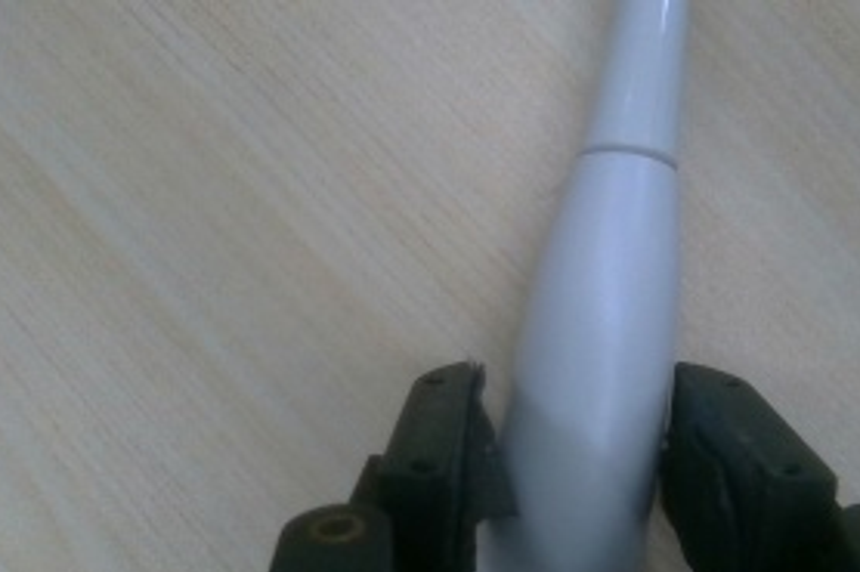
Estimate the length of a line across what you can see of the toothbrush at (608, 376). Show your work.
Physical size ~ 1.9 cm
Edges: (519, 362), (665, 385)
Size in pixels = sqrt((665 - 519)**2 + (385 - 362)**2) = 148 px
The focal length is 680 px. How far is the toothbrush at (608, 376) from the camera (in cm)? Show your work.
Distance from the camera = focal length * physical size / size in pixels = 680 * 1.9 / 148 = 8.7 cm
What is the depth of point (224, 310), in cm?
12.3
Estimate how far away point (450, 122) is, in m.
0.122
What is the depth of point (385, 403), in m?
0.122
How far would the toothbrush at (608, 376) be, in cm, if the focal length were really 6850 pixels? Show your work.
Distance from the camera = focal length * physical size / size in pixels = 6850 * 1.9 / 148 = 87.9 cm
